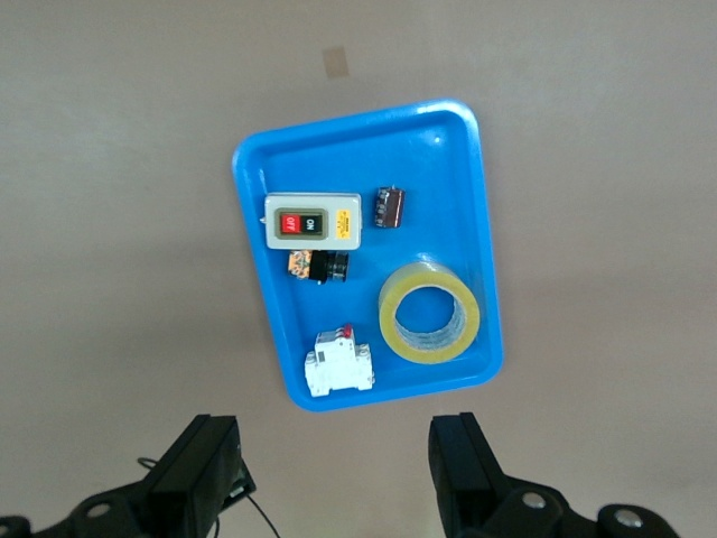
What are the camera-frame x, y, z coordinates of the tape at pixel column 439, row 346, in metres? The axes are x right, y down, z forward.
(0.090, 0.084, 0.502)

